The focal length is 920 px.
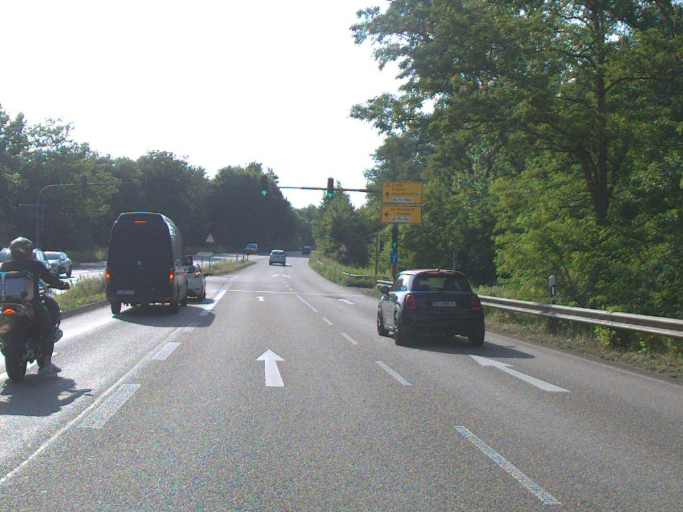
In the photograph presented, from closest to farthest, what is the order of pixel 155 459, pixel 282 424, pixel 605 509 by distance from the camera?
pixel 605 509, pixel 155 459, pixel 282 424

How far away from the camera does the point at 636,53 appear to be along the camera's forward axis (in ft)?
95.6

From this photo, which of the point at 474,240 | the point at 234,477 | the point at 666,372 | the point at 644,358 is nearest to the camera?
the point at 234,477

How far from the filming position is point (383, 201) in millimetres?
51977

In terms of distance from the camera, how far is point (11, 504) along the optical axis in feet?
18.5

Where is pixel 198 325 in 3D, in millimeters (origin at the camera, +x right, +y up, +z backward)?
(-3497, -1624, -22291)

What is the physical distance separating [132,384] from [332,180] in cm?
4091

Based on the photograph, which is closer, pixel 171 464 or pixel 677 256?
pixel 171 464

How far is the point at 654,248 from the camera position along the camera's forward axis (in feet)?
97.5

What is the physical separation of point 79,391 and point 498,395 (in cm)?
508

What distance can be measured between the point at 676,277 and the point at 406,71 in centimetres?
1134

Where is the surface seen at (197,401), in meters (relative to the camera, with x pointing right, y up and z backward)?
(-1.61, -1.55, -10.14)

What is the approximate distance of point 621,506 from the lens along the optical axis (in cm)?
601

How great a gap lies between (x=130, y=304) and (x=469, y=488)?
20.3m

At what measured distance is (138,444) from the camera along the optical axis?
7.81 meters

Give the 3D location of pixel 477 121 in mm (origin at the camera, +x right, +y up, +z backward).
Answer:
(3849, 3631, -26329)

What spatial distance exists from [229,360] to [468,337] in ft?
16.1

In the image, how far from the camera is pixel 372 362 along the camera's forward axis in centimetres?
1459

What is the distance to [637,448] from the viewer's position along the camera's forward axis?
8119mm

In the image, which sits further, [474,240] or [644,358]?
[474,240]

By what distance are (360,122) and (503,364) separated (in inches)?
695

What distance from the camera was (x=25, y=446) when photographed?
7.45 metres

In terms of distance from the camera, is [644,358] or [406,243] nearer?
[644,358]
